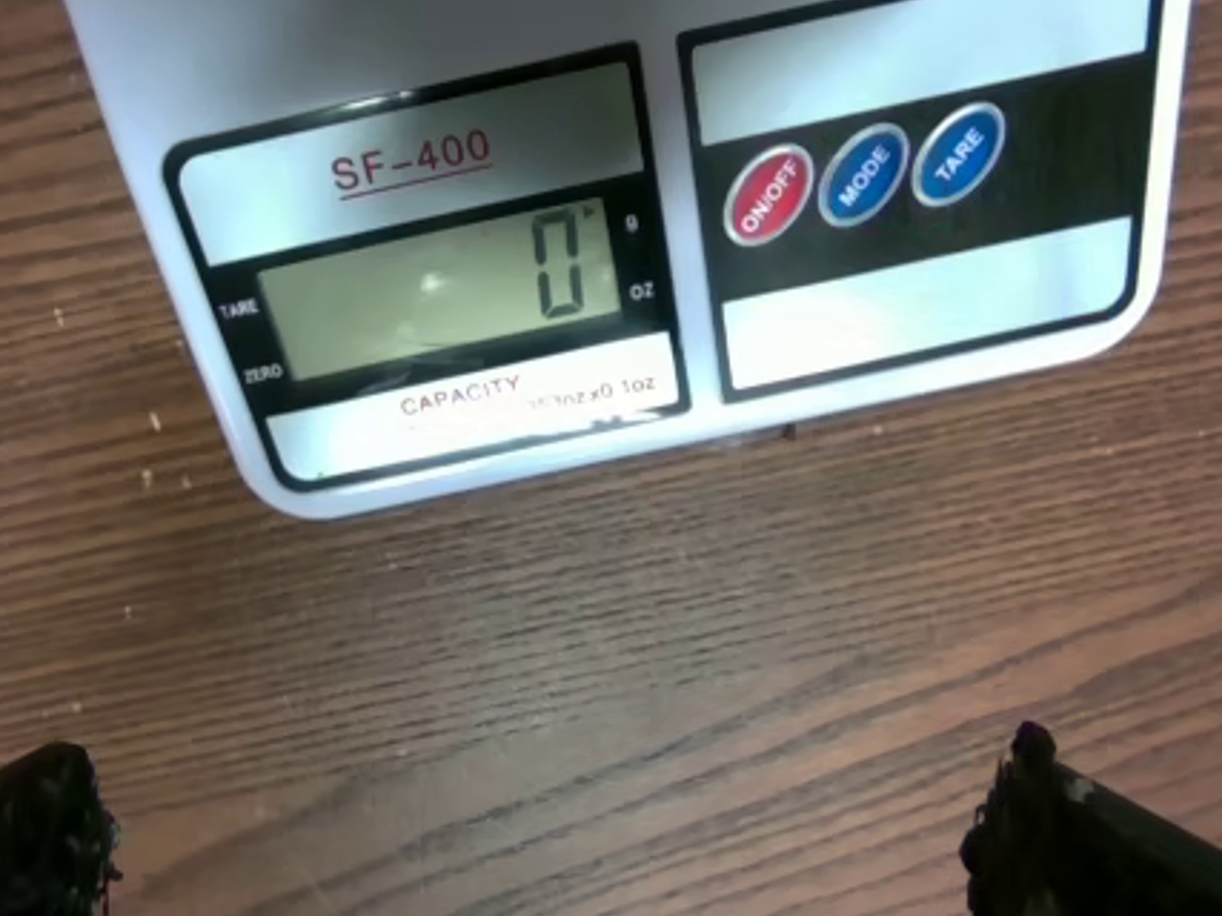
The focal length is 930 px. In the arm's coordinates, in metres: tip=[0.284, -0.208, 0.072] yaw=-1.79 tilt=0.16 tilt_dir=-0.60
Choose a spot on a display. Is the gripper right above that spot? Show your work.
Display: pixel (505, 279)
Going straight down, the gripper lands at: (529, 522)
Offset right in the image ≈ -0.004 m
Offset up in the image ≈ 0.046 m
Image right, in the arm's axes = (cos(yaw), sin(yaw)) = (cos(-1.79), sin(-1.79)) = (-0.217, -0.976)
Image up, in the arm's axes = (-sin(yaw), cos(yaw)) = (0.976, -0.217)
Move = offset right × image right + offset up × image up = -0.004 × (-0.217, -0.976) + 0.046 × (0.976, -0.217) = (0.046, -0.006) m
New position = tip + move = (0.284, -0.208) + (0.046, -0.006) = (0.330, -0.214) m
Length of the move = √(0.046² + (-0.006)²) = 0.046 m
Lined up (within 0.02 m)? 0.046 ≥ 0.02, so no
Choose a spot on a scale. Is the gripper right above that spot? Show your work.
Scale: pixel (588, 216)
Going straight down, the gripper lands at: (529, 522)
Offset right in the image ≈ 0.008 m
Offset up in the image ≈ 0.056 m
Image right, in the arm's axes = (cos(yaw), sin(yaw)) = (cos(-1.79), sin(-1.79)) = (-0.217, -0.976)
Image up, in the arm's axes = (-sin(yaw), cos(yaw)) = (0.976, -0.217)
Move = offset right × image right + offset up × image up = 0.008 × (-0.217, -0.976) + 0.056 × (0.976, -0.217) = (0.053, -0.020) m
New position = tip + move = (0.284, -0.208) + (0.053, -0.020) = (0.337, -0.228) m
Length of the move = √(0.053² + (-0.020)²) = 0.057 m
Lined up (within 0.02 m)? 0.057 ≥ 0.02, so no
